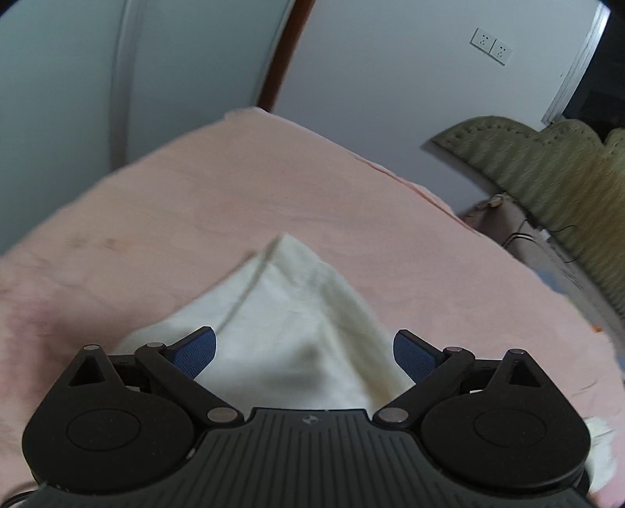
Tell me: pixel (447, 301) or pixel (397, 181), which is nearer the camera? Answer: Pixel (447, 301).
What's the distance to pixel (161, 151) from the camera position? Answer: 0.307 metres.
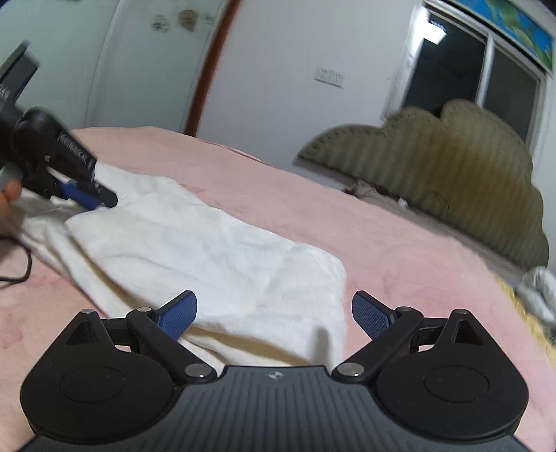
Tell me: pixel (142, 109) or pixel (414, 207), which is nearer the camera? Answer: Pixel (142, 109).
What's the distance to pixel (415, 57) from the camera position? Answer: 1.145 metres.
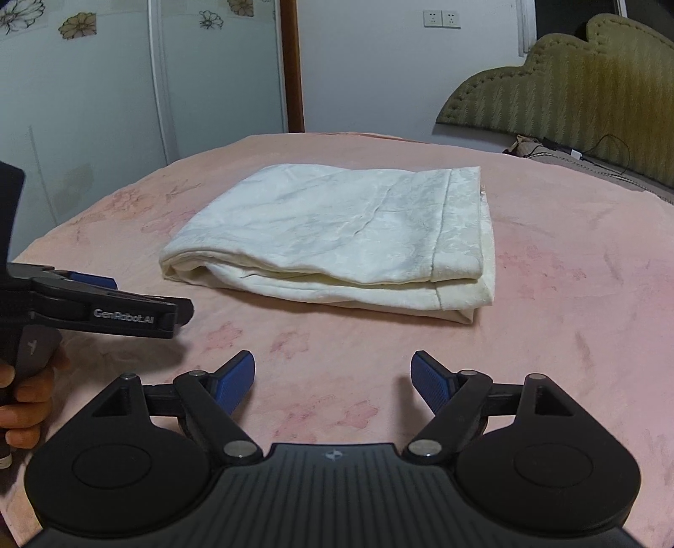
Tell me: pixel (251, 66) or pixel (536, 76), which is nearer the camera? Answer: Pixel (536, 76).
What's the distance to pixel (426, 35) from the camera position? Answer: 1.078 metres.
